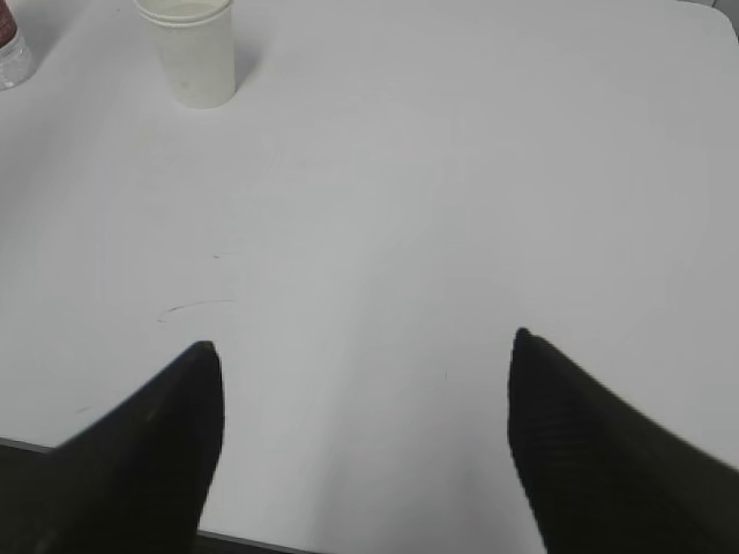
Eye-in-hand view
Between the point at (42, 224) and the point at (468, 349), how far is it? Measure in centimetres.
Approx. 30.5 cm
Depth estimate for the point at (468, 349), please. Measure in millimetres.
Approx. 359 mm
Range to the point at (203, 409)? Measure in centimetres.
Approx. 10.5 cm
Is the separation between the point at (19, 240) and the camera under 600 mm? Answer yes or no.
Yes
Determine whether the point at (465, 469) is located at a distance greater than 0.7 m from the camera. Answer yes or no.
No
